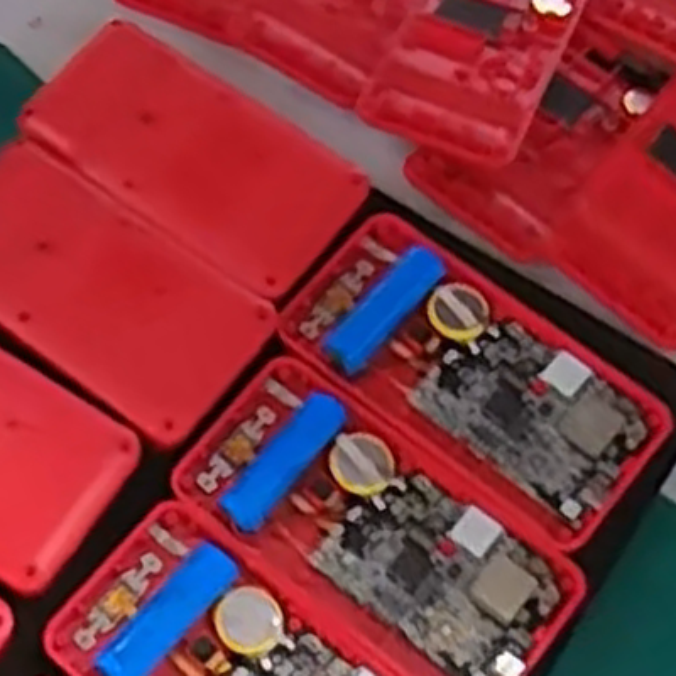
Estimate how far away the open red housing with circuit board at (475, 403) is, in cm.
39.8
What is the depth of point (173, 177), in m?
0.423
